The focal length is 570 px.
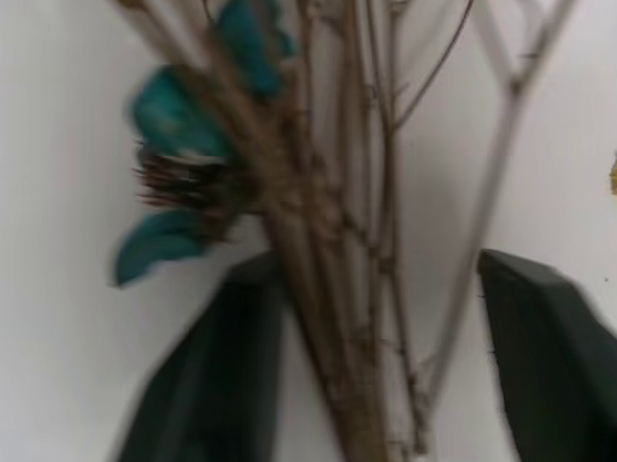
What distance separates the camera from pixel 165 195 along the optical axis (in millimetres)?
101

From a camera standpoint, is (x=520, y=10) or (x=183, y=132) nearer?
(x=183, y=132)

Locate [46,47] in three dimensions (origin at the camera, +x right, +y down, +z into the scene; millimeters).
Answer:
(-49, -34, 106)

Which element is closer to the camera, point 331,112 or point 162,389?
point 162,389

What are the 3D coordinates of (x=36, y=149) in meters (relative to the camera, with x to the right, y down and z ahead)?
(-0.051, -0.015, 0.107)

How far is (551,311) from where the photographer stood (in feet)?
0.252

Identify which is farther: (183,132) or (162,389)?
(183,132)

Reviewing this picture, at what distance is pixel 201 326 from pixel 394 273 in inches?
1.79

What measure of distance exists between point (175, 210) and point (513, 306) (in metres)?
0.059

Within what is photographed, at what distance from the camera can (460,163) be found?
120 mm

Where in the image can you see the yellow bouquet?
(342, 309)

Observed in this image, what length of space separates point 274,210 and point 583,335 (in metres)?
0.054

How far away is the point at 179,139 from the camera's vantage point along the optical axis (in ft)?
0.319

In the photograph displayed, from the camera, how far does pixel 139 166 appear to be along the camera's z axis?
0.350ft

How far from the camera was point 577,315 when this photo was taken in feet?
0.250

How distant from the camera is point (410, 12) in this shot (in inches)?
4.66

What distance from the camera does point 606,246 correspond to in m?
0.132
